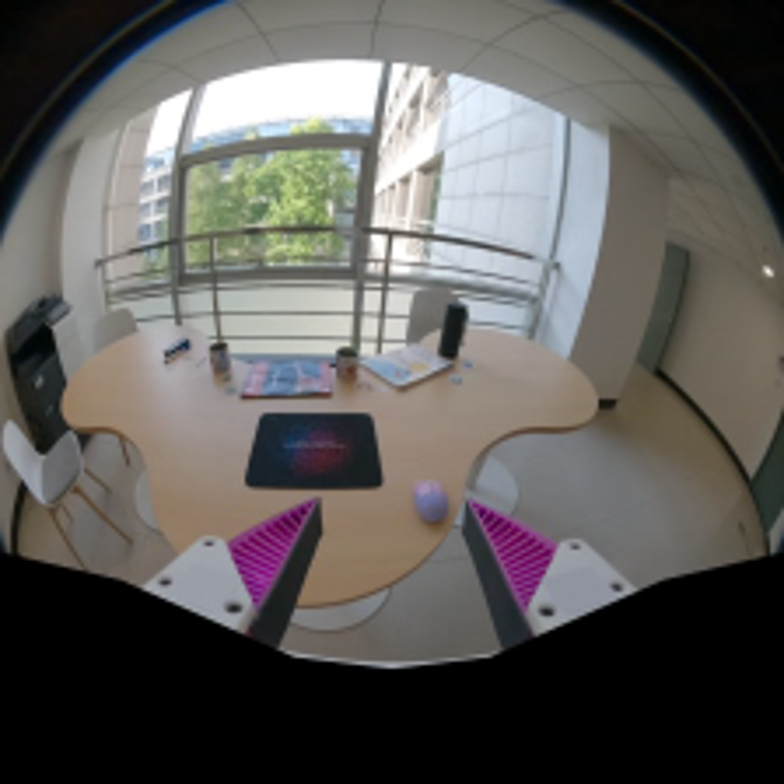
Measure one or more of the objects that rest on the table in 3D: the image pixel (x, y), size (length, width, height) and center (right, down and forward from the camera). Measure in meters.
1. purple computer mouse: [428, 498], [0.071, 0.059, 0.035], [0.075, 0.221, 0.581] m

